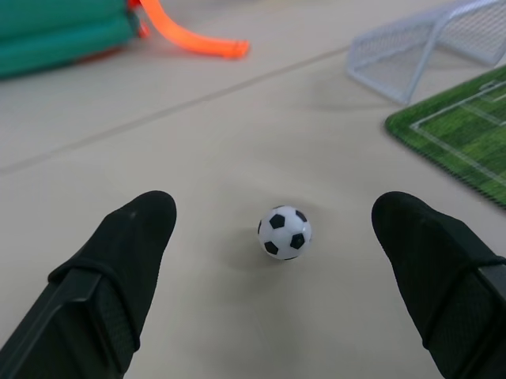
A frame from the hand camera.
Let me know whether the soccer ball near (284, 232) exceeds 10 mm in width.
yes
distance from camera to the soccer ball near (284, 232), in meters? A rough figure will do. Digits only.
0.13
